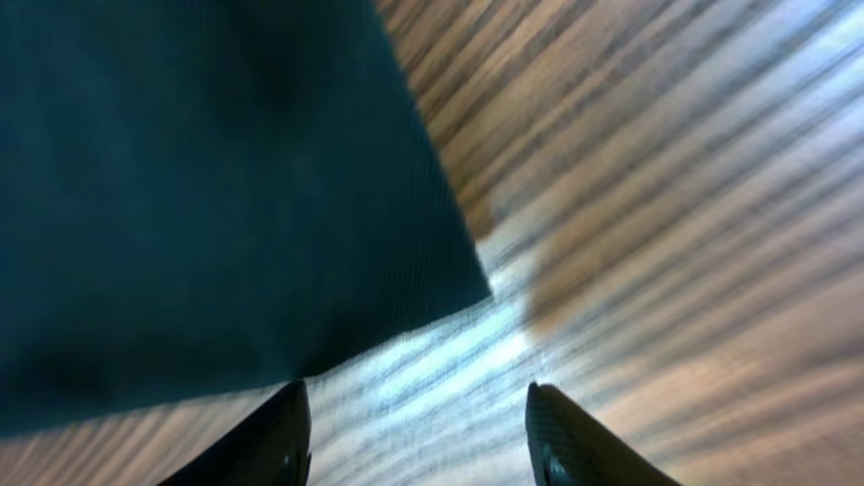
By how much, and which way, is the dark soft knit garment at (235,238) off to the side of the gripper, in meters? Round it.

left: 0.05 meters

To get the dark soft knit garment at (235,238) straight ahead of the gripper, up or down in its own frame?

up

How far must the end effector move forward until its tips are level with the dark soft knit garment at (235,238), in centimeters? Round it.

approximately 2 centimeters

